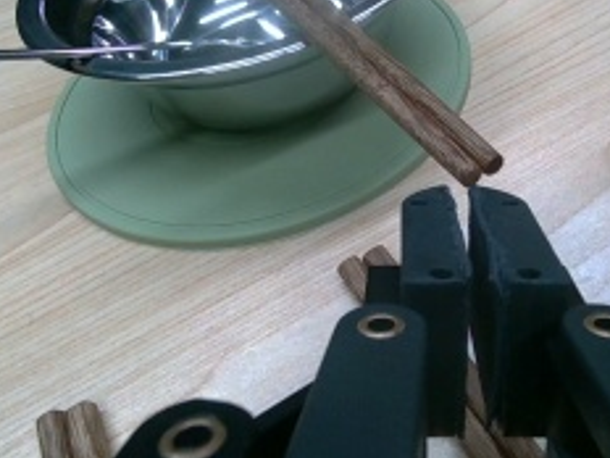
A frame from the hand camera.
(1) How far does pixel (48,167) sit from the round green mat at (201,169)?
1. 33.3 cm 2. 11.1 cm 3. 6.4 cm 4. 19.2 cm
Solution: 3.
(2) Pixel (414,103) or pixel (500,46): which one is nearer the camera?
1. pixel (414,103) 2. pixel (500,46)
Solution: 1.
(3) How much is the distance from pixel (316,46) to pixel (48,56)?
1. 13.5 cm 2. 7.1 cm 3. 48.6 cm 4. 25.6 cm
Solution: 2.
